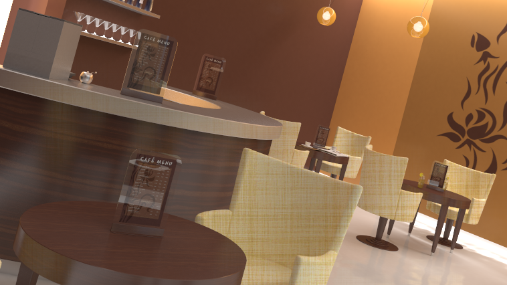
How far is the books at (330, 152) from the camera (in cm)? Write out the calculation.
Edge pixels: (316, 148), (348, 156)
Real span ≈ 45.2 cm
Apparent span = √((348 − 316)² + (156 − 148)²) = 33 px
Focal length ≈ 590 px
Depth = focal length × real span ÷ apparent span = 590 × 45.2 ÷ 33 = 808.1 cm
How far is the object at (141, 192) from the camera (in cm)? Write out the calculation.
Edge pixels: (157, 152), (136, 234)
Real span ≈ 33.6 cm
Apparent span = √((157 − 136)² + (234 − 152)²) = 85 px
Depth = focal length × real span ÷ apparent span = 590 × 33.6 ÷ 85 = 233.2 cm
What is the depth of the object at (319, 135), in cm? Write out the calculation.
Edge pixels: (323, 126), (318, 148)
Real span ≈ 31.8 cm
Apparent span = √((323 − 318)² + (148 − 126)²) = 23 px
Depth = focal length × real span ÷ apparent span = 590 × 31.8 ÷ 23 = 815.7 cm
